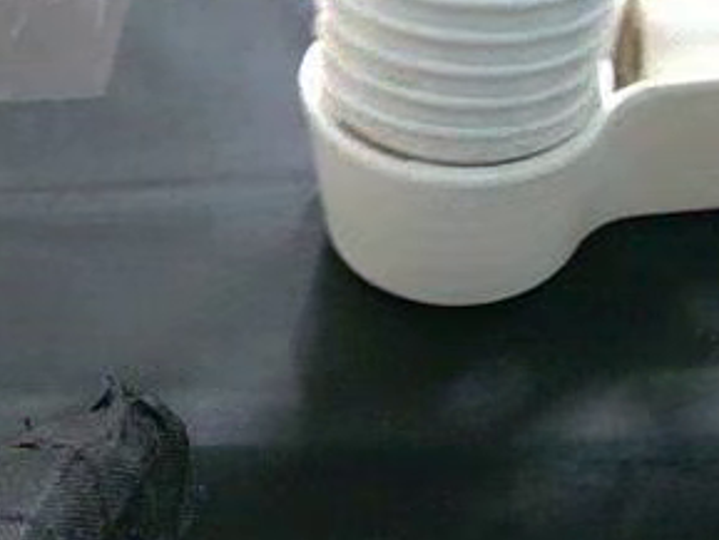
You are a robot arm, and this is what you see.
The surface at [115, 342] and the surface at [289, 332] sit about 3.6 centimeters from each other.
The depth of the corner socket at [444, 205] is 18.1 centimeters.
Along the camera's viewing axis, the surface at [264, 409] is 19.3 centimeters out.
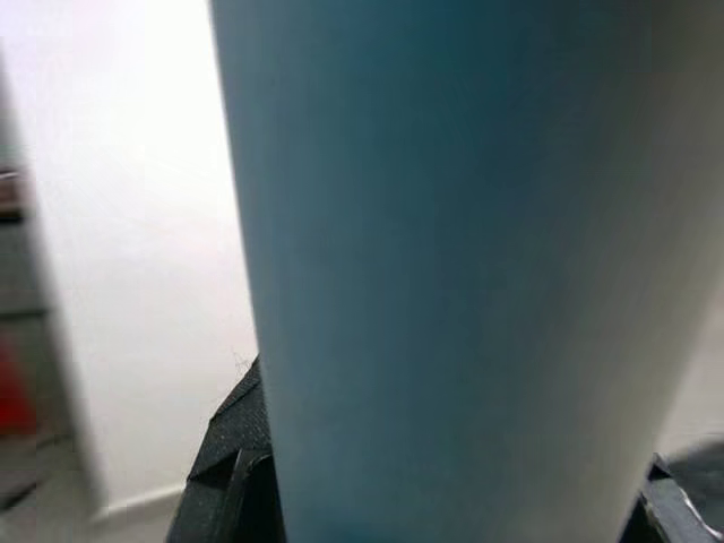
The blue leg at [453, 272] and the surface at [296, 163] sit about 2.3 centimeters from each other.
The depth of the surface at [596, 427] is 6.0 centimeters.
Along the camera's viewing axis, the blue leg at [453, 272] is 5.3 centimeters out.
